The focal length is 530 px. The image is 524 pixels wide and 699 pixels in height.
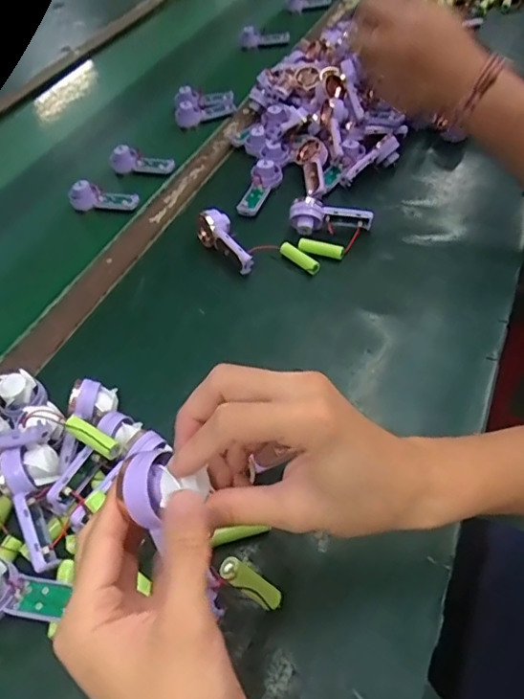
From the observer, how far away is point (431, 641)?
350 mm

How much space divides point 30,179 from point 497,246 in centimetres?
78.1

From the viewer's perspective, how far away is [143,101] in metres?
1.04

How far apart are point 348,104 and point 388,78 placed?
0.15 m

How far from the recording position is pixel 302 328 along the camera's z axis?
51.9 centimetres

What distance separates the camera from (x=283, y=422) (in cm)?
24.9

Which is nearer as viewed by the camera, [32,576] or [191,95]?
[32,576]

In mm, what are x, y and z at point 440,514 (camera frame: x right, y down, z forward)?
(95, 88, 284)

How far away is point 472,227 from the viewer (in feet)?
1.98

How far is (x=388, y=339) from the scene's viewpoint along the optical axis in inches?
20.25

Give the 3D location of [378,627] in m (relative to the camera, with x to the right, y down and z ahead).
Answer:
(0.077, 0.185, 0.355)

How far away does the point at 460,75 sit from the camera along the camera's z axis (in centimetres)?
49.7

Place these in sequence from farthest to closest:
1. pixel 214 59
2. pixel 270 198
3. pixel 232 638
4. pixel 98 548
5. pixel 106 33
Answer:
pixel 106 33 > pixel 214 59 > pixel 270 198 > pixel 232 638 > pixel 98 548

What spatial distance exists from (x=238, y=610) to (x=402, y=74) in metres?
0.51

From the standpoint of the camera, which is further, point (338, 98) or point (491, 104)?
point (338, 98)

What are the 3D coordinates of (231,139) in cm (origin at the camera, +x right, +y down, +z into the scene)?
(-4.2, -29.3, 74.6)

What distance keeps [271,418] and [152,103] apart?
956 mm

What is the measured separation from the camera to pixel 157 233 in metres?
0.64

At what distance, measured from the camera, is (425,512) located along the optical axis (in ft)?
0.92

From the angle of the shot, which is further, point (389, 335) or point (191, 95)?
point (191, 95)

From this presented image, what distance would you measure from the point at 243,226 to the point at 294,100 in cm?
23.9

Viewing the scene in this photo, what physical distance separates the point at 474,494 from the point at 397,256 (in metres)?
0.36

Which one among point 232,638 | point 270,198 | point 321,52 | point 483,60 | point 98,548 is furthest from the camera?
point 321,52
